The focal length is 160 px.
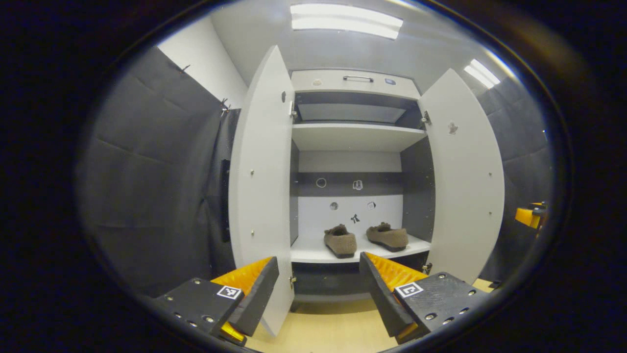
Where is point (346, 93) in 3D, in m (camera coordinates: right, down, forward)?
(0.119, -0.356, 0.491)

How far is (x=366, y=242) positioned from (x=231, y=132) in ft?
4.26

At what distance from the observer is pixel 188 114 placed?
753 mm

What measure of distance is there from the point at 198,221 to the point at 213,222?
0.12 m

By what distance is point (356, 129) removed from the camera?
0.47 meters

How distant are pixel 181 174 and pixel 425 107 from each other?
51.95 inches

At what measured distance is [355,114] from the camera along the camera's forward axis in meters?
0.65

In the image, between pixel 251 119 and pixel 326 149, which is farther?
pixel 326 149

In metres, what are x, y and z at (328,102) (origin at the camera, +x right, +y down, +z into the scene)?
(0.059, -0.349, 0.562)

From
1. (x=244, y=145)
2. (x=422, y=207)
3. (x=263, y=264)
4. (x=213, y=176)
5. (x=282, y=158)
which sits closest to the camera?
(x=263, y=264)

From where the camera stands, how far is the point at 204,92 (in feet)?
2.85

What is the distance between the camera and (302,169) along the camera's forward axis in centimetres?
71.9

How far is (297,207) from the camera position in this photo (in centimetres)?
69.5

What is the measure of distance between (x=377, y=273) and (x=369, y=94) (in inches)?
23.86

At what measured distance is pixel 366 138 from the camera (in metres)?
0.55

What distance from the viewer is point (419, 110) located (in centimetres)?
45.4

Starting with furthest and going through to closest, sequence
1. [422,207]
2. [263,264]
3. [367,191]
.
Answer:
[367,191], [422,207], [263,264]

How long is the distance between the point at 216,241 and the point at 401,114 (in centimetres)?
144.7

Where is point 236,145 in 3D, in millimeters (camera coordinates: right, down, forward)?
(-104, -51, 189)

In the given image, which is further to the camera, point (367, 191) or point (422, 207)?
point (367, 191)

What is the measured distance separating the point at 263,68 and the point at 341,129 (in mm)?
331

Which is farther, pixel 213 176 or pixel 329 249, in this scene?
pixel 213 176

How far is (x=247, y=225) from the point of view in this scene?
198 millimetres
